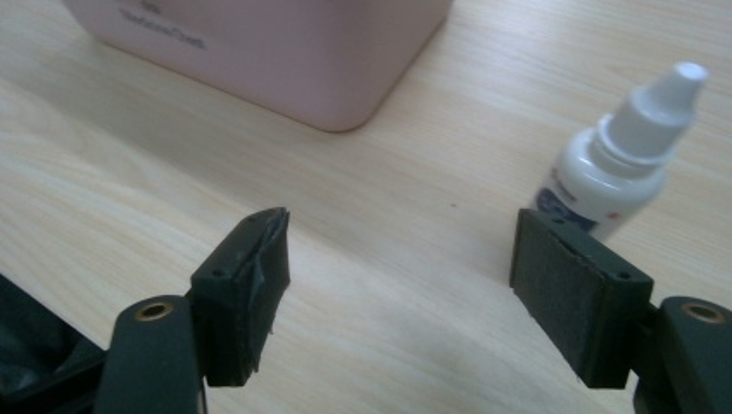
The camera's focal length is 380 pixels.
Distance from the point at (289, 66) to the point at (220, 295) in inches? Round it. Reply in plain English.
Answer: 5 inches or so.
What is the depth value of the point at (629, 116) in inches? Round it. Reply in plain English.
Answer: About 4 inches.
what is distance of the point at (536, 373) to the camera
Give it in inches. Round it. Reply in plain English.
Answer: The camera is 5 inches from the point at (536, 373).
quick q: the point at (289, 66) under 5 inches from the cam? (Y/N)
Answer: N.
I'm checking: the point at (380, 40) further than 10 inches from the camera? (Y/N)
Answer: N.
